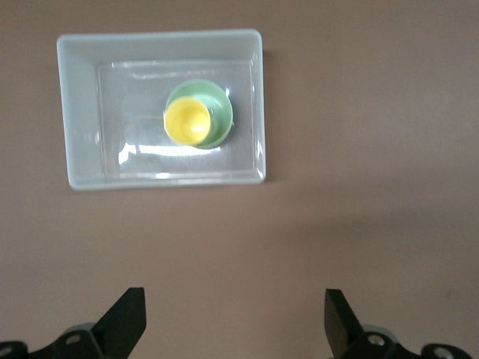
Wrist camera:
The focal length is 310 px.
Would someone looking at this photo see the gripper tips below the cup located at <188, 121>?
Yes.

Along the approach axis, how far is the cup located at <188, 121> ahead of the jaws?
Around 0.354 m forward.

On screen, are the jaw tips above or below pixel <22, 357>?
The jaw tips appear above pixel <22, 357> in the image.

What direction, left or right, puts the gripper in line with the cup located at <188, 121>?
Left, I think.

